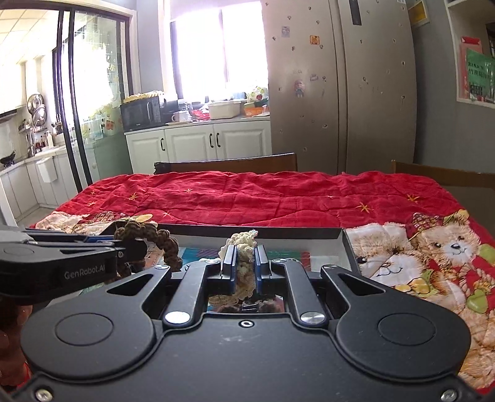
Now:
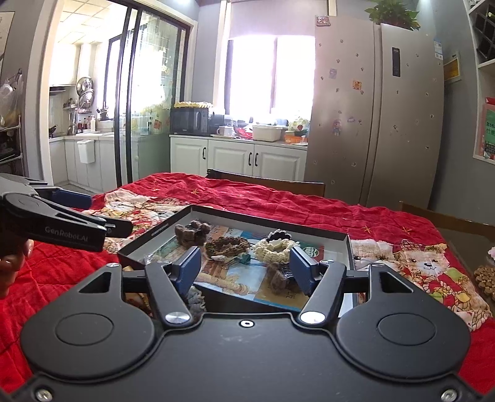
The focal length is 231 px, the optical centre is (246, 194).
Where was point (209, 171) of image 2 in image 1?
[156, 165]
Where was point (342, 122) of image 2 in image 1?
[305, 82]
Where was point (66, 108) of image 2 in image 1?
[21, 131]
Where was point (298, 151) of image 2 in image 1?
[261, 123]
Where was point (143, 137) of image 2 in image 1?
[98, 142]
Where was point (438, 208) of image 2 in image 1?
[426, 160]
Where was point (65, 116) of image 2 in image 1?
[22, 139]
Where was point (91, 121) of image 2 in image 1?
[48, 137]
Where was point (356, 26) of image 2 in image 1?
out of view
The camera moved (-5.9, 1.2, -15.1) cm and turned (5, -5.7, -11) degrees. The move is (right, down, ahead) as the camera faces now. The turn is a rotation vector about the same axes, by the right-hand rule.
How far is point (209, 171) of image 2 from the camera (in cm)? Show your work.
In image 1: (156, 165)
Lens distortion: too large to triangulate
Estimated depth ≈ 89.9 cm
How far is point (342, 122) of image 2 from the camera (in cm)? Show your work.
In image 1: (305, 82)
Lens distortion: too large to triangulate
Estimated depth ≈ 128.7 cm
